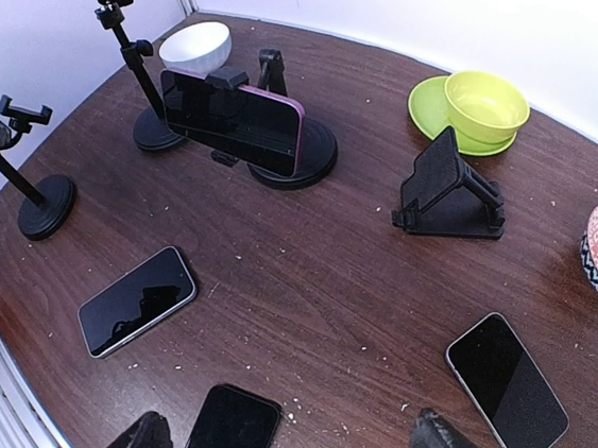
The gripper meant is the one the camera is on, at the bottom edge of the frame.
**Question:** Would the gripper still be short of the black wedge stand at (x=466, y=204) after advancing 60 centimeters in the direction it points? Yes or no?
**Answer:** no

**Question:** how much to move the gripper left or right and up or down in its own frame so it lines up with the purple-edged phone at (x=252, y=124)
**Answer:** left: 2.7 centimeters, up: 6.0 centimeters

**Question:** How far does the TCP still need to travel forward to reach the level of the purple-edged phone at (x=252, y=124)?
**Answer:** 22.8 centimeters

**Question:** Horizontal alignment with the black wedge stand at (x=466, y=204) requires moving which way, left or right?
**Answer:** right

